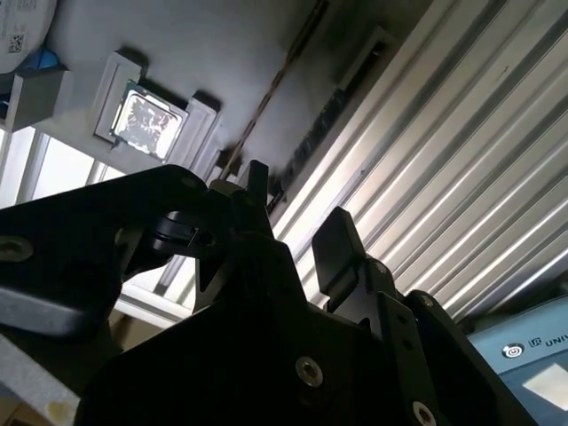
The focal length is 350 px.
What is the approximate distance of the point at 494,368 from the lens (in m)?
0.294

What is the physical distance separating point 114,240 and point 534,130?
0.855ft

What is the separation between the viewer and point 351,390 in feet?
0.228

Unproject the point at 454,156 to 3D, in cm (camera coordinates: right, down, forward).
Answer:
(11.7, -3.8, 23.8)

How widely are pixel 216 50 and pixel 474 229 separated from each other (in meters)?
0.223

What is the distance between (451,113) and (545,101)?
5.9 centimetres

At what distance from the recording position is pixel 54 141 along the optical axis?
23.2 centimetres

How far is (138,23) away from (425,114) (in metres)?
0.178

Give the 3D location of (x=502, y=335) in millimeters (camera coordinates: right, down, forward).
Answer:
(177, 99, 280)

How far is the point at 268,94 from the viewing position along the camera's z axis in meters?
0.208

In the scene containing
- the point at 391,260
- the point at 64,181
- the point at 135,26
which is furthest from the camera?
the point at 391,260

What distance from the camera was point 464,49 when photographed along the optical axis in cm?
20.5

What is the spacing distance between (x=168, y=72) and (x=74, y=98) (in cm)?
6.1

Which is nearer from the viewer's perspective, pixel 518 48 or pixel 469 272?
pixel 518 48

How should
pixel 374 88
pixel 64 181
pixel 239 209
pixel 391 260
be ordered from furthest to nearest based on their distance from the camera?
pixel 391 260, pixel 64 181, pixel 374 88, pixel 239 209

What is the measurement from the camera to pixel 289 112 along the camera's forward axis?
21.4 centimetres

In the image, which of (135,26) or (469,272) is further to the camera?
(469,272)

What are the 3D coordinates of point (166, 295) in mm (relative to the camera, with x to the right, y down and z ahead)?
(-100, 71, 299)

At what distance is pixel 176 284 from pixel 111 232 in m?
0.229

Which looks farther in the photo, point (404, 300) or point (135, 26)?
point (135, 26)

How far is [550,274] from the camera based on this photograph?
289 millimetres

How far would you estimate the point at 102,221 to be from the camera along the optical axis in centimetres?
7.9

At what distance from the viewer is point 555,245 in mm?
275
